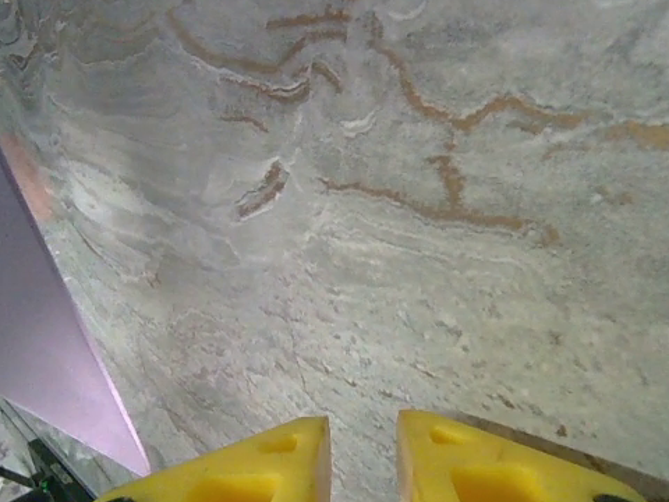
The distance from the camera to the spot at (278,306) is 132 millimeters.
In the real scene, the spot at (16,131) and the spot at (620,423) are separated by 283 millimeters, point to point.
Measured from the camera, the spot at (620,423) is 74 millimeters away.
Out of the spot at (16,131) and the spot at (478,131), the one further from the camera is the spot at (16,131).
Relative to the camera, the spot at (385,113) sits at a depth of 89 millimeters.
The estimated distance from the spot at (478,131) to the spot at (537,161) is 10 millimeters.
